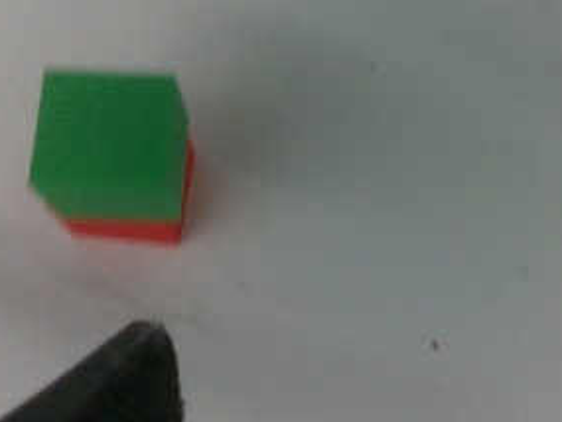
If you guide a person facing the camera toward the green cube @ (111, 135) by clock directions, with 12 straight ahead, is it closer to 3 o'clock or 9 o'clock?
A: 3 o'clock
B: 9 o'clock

A

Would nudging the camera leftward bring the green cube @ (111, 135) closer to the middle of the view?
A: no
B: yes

B

